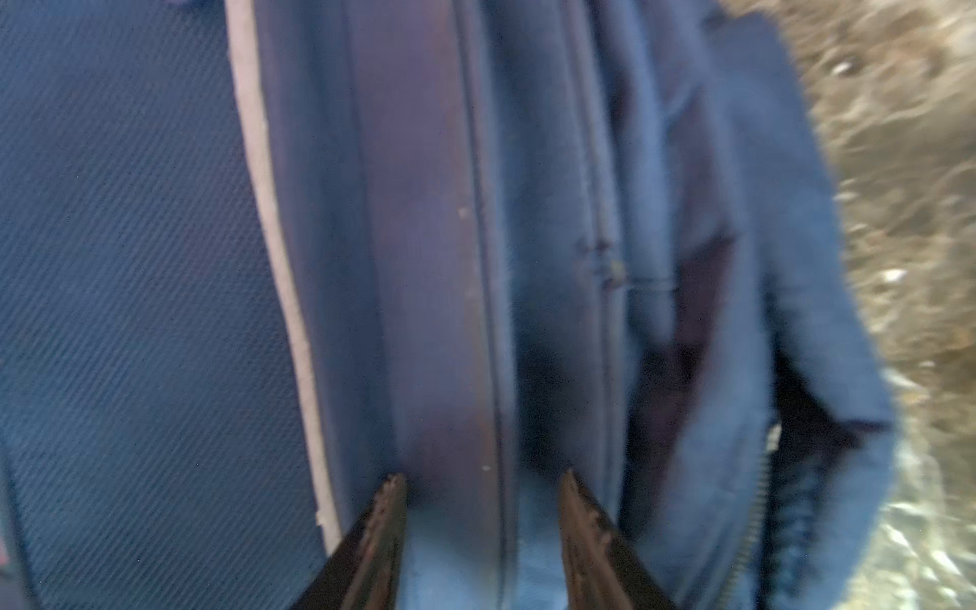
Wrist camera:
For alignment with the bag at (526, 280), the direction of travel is right.
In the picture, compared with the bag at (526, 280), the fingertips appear lower.
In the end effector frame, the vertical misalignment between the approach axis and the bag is 5.5 cm up.
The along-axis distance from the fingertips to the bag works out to 1.2 cm.
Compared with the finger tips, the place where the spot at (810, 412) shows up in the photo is higher.
